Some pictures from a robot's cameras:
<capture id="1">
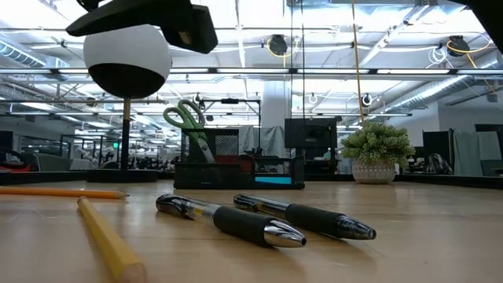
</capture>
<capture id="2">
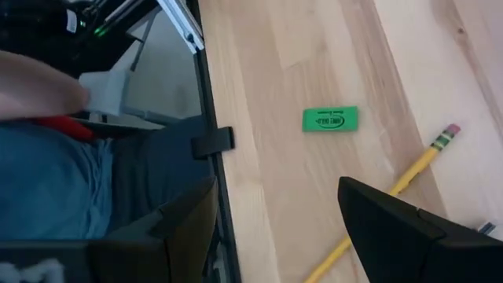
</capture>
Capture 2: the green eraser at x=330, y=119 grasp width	0.02 m
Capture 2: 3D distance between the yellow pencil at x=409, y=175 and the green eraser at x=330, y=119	0.07 m
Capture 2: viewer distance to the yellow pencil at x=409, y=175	0.18 m
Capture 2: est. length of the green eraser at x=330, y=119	0.05 m
